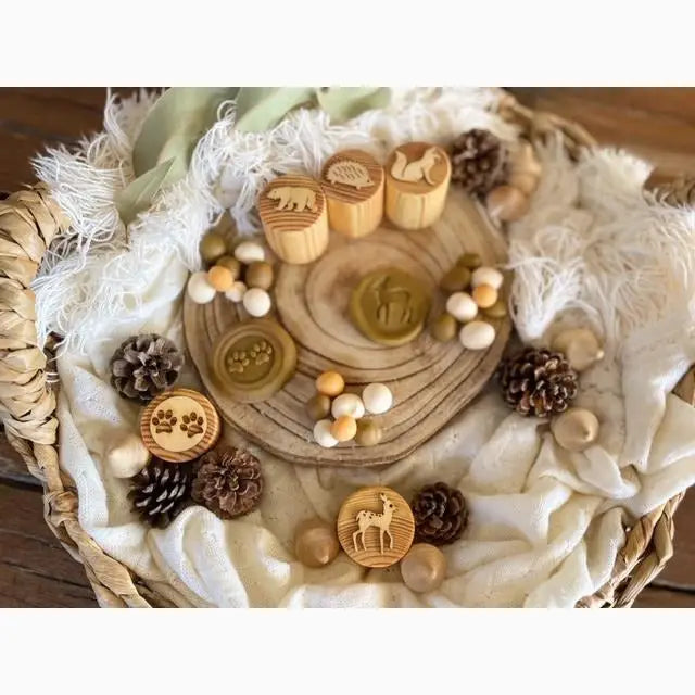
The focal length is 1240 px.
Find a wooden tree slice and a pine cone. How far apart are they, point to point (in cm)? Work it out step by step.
Wooden tree slice: at (350, 350), depth ~ 62.3 cm
Pine cone: at (538, 382), depth ~ 60.0 cm
Offset in the image plane ~ 9.2 cm
Depth offset = 62.3 - 60.0 = 2.3 cm
Straight-line distance = sqrt(offset in the image plane**2 + depth offset**2) = sqrt(9.2**2 + 2.3**2) = 9.5 cm
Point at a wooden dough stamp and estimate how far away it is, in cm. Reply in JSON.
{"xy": [353, 192], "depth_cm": 62.0}
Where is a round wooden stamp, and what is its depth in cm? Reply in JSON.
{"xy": [294, 217], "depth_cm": 61.2}
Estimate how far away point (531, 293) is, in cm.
62.1
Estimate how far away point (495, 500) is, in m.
0.59
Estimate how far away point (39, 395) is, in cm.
56.4
